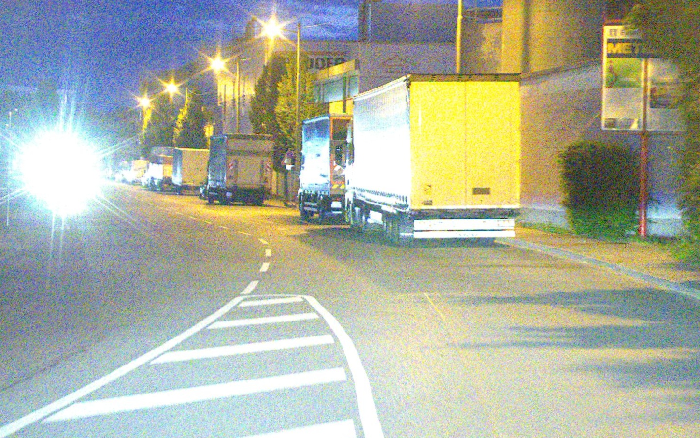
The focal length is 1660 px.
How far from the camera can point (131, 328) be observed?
681 inches

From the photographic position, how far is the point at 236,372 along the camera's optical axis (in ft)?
44.1

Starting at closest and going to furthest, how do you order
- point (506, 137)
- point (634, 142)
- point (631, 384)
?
point (631, 384), point (506, 137), point (634, 142)

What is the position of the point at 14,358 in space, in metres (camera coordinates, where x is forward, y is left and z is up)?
(14.51, 2.93, -1.21)

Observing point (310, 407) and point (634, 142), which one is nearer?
point (310, 407)

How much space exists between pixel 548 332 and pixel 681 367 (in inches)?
122

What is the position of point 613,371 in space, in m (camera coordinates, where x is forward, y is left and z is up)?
(13.74, -2.19, -1.26)

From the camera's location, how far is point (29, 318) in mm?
18730

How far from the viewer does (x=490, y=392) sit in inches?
481

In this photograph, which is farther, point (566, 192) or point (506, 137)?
point (566, 192)

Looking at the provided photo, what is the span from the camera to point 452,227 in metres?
37.8

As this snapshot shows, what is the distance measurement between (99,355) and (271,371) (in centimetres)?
204

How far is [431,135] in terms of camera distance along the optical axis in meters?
37.5

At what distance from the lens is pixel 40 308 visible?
20.4 meters

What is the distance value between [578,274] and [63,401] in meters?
16.2

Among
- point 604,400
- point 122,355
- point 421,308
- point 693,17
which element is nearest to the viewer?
point 604,400

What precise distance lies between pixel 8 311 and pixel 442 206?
18.7 metres

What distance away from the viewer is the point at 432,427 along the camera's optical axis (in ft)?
34.8

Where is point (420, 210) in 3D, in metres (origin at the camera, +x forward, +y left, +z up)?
(40.19, -1.72, 0.21)

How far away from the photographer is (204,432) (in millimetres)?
10240

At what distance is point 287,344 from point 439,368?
2.21m

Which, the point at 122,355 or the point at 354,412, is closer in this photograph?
the point at 354,412

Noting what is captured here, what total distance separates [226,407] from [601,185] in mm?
30024
